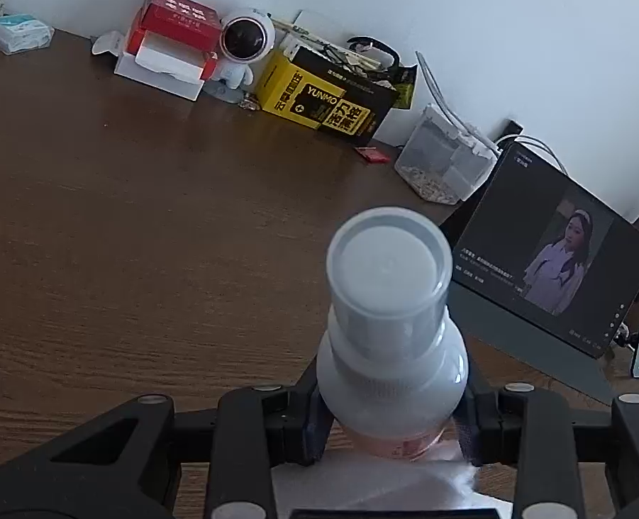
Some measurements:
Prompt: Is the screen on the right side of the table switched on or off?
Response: Switched on

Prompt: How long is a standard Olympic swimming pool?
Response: A standard Olympic swimming pool is 50 metres long.

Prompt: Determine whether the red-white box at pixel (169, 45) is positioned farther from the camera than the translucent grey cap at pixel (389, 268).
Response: Yes.

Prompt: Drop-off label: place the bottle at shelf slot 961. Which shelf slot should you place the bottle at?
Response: The bottle should go at shelf slot 961.

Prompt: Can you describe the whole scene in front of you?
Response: A black gripper is holding a white bottle with a translucent cap above a brown wooden table. Along the wall at the back are a red and white box, a white rounded device with a dark face, a yellow and black box full of odds and ends, and a clear plastic container. A tablet-like screen showing a person with long dark hair stands on the right.

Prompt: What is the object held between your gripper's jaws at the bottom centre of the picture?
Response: A white bottle

